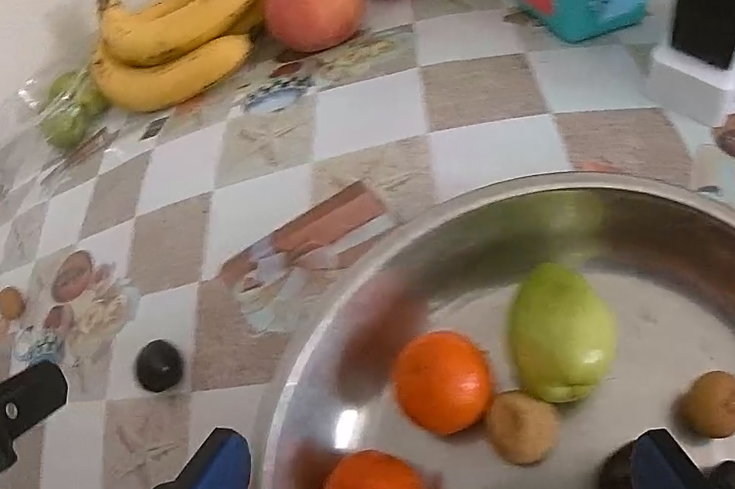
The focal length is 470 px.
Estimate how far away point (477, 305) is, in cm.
19.1
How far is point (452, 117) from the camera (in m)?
0.241
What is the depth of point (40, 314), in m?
0.255
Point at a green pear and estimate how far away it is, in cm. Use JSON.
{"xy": [561, 328], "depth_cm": 15.0}
